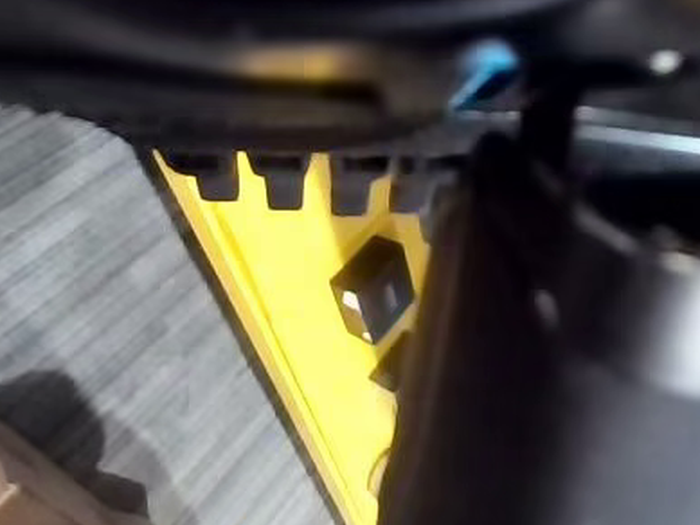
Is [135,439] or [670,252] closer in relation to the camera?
[670,252]

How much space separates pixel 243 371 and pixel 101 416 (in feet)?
0.976

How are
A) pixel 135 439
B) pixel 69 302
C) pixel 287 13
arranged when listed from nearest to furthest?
1. pixel 287 13
2. pixel 69 302
3. pixel 135 439

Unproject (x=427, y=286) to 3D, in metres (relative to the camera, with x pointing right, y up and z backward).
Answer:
(0.010, -0.003, -0.069)

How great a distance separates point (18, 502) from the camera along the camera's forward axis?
53.6 centimetres

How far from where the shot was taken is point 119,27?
0.042 m

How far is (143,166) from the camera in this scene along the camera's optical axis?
758mm

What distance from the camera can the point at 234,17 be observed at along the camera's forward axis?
0.042 m

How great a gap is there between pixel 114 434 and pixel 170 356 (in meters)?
0.146

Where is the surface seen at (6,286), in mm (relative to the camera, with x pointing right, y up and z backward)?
(-436, -31, -670)

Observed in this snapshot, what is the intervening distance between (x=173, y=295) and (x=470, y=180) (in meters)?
0.878

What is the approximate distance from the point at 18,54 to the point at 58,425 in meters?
0.893

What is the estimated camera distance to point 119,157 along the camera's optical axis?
72.5cm

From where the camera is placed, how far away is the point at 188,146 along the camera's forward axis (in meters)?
0.074

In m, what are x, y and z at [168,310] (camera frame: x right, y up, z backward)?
(-0.301, -0.080, -0.884)

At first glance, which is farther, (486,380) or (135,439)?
(135,439)

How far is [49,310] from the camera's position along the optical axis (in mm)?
726

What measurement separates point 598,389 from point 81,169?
757 millimetres

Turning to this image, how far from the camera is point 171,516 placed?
1.070m

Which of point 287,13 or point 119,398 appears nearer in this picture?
point 287,13

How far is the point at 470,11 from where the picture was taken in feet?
0.141

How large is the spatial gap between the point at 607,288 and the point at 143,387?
95.0cm

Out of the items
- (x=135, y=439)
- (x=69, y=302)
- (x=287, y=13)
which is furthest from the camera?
(x=135, y=439)
